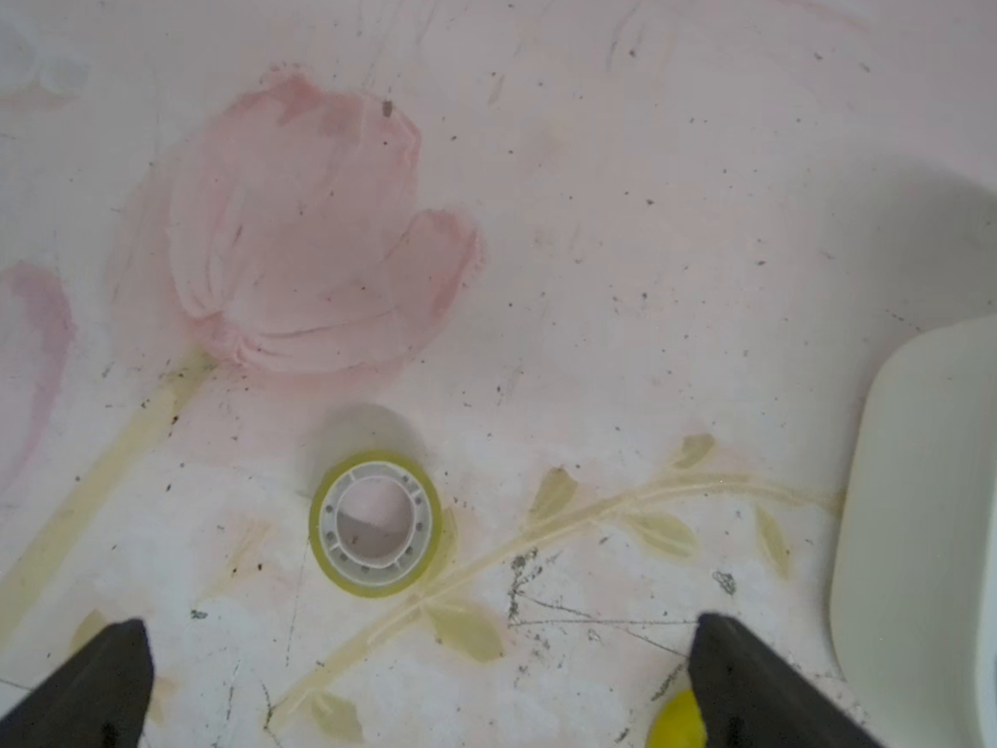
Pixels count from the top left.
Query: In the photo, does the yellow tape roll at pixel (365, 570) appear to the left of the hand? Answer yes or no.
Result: Yes
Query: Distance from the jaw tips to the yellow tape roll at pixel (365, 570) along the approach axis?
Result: 7.3 centimeters
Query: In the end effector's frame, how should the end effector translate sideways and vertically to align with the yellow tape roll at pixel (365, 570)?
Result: Left: 1.8 centimeters, then down: 6.4 centimeters
